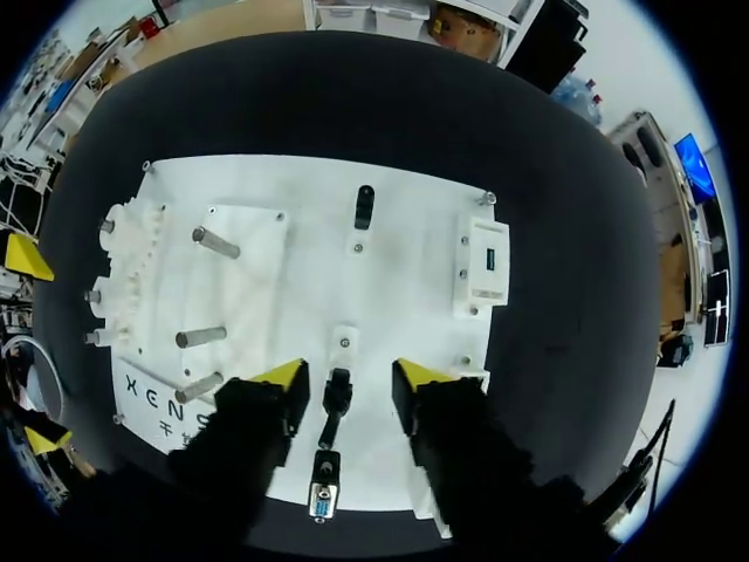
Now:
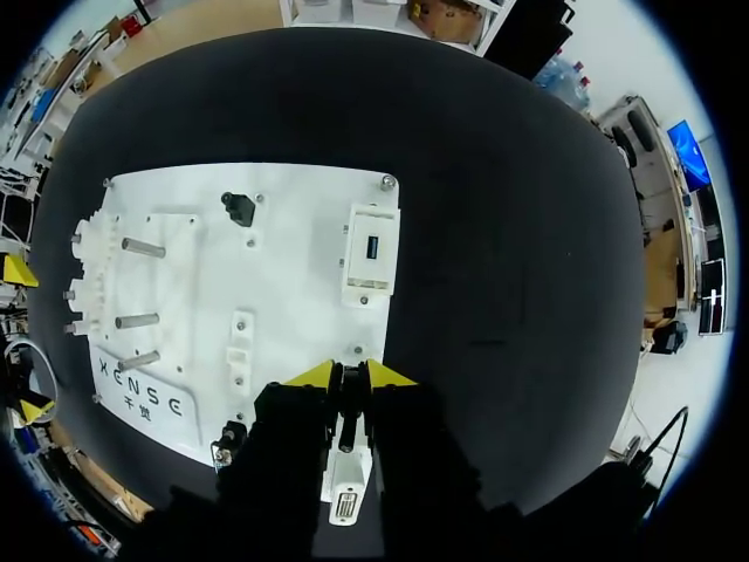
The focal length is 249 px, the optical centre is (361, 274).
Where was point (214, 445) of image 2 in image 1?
[315, 482]
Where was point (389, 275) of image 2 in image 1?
[503, 286]
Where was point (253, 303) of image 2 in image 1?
[359, 316]
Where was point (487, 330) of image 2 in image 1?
[555, 337]
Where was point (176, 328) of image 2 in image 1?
[251, 345]
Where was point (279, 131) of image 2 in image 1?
[369, 133]
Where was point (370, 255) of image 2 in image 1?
[489, 267]
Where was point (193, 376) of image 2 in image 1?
hidden
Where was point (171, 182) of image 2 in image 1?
[239, 171]
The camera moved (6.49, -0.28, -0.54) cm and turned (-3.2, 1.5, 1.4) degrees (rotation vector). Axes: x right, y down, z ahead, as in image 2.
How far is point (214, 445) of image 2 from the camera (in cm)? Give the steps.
Match in image 1: (315, 482)
Lens distortion: too large to triangulate
Estimated depth: about 10.4 cm
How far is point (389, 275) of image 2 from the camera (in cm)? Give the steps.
Match in image 1: (503, 286)
Lens distortion: too large to triangulate
Estimated depth: about 13.5 cm
